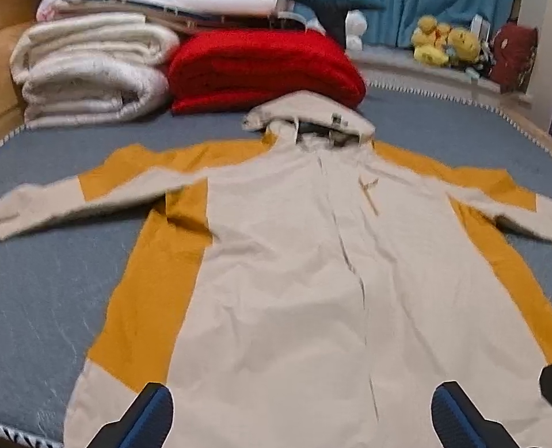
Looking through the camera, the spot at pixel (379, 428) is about 26.2 cm away.
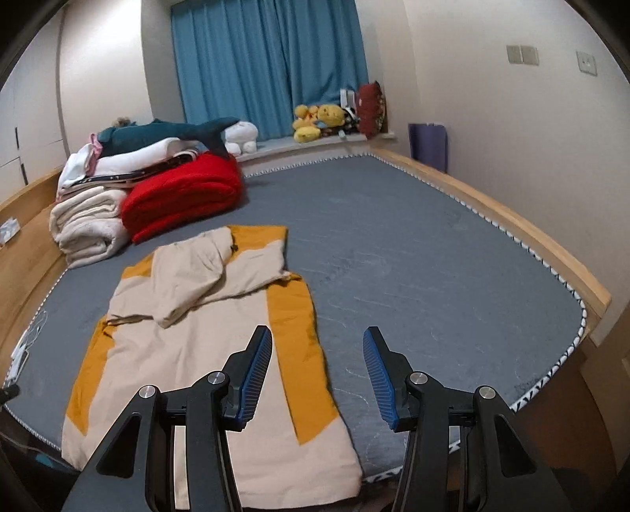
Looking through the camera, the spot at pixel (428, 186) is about 89.5 cm away.
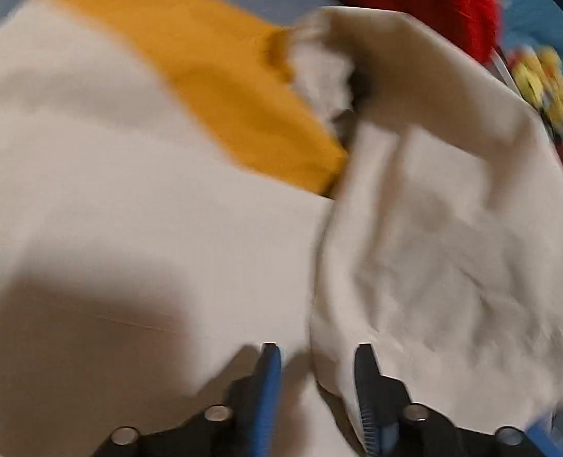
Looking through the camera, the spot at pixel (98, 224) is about 12.7 cm away.
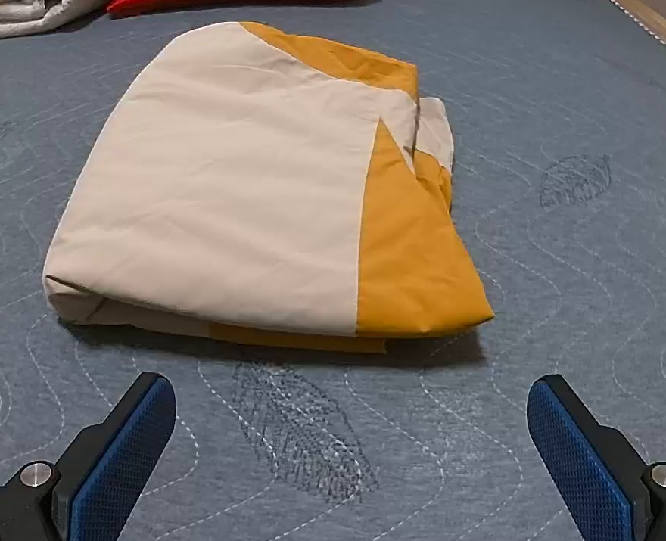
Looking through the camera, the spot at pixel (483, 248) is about 35.3 cm away.
